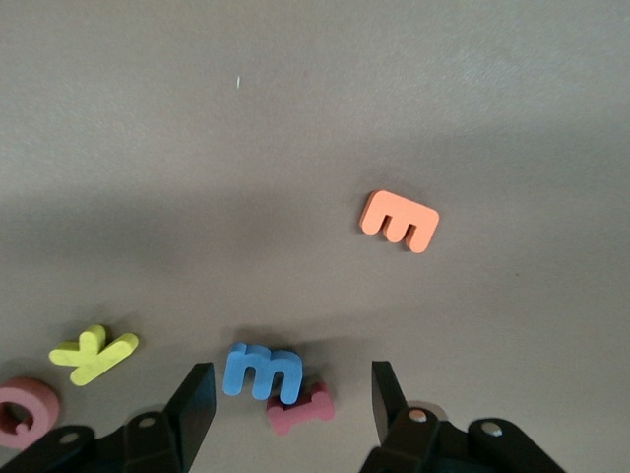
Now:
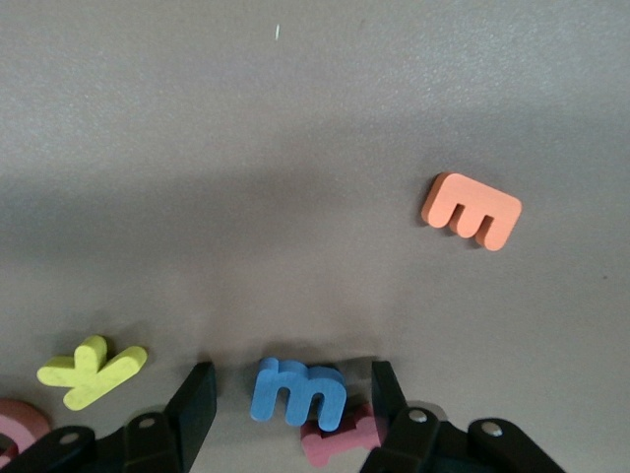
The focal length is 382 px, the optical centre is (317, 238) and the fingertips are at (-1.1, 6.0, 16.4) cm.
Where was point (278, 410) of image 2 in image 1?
[246, 386]
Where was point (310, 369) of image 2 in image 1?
[273, 352]
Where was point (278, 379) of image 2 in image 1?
[245, 359]
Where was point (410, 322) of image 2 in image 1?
[356, 313]
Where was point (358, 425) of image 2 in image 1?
[313, 399]
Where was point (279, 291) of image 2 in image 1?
[245, 287]
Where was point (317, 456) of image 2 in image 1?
[280, 426]
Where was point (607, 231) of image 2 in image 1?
[516, 236]
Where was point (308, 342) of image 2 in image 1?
[270, 329]
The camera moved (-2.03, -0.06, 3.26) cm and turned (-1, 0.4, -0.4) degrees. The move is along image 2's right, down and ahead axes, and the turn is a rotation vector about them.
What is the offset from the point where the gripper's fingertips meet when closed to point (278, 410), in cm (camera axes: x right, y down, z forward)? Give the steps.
Same point in image 1: (246, 386)
Lens distortion: small
Without the rotation = (246, 386) rotated by (1, -0.4, 0.4) degrees = (243, 378)
Parallax in x = 243 − 278 = -35 px
Pixels from centre = 243 − 317 = -74 px
Depth = (focal length × move right − pixels from centre × move ahead) ÷ parallax = (382 × (-2.03) − (-74) × 3.26) ÷ (-35) = (-775.46 − (-241.24)) ÷ (-35) = -534.22 ÷ (-35) = 15.3 cm
Right of the camera = (x − centre x) × depth ÷ focal length = (278 − 317) × 15.3 ÷ 382 = -1.6 cm
Down from the camera = (y − centre y) × depth ÷ focal length = (410 − 238) × 15.3 ÷ 382 = 6.9 cm
Offset = (right, down, depth) − fingertips = (-1.6, 6.9, 15.3) − (-1.1, 6.0, 16.4) = (-0.5, 0.9, -1.1) cm
If I closed now, would that point be between the fingertips? yes
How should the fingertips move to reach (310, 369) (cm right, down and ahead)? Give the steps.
Same point in image 1: (273, 352)
Lens distortion: small
Without the rotation = (273, 352) rotated by (1, -0.4, 0.4) degrees = (270, 345)
Parallax in x = 270 − 310 = -40 px
Pixels from centre = 270 − 317 = -47 px
Depth = (focal length × move right − pixels from centre × move ahead) ÷ parallax = (382 × (-2.03) − (-47) × 3.26) ÷ (-40) = (-775.46 − (-153.22)) ÷ (-40) = -622.24 ÷ (-40) = 15.6 cm
Right of the camera = (x − centre x) × depth ÷ focal length = (310 − 317) × 15.6 ÷ 382 = -0.3 cm
Down from the camera = (y − centre y) × depth ÷ focal length = (369 − 238) × 15.6 ÷ 382 = 5.3 cm
Offset = (right, down, depth) − fingertips = (-0.3, 5.3, 15.6) − (-1.1, 6.0, 16.4) = (0.8, -0.7, -0.8) cm
If I closed now, would that point be between the fingertips? yes
